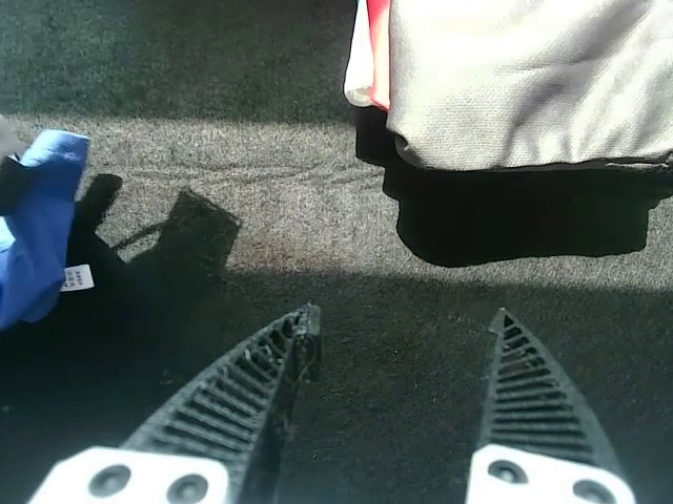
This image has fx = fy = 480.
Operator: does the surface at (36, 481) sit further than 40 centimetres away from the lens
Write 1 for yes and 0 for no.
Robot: 0
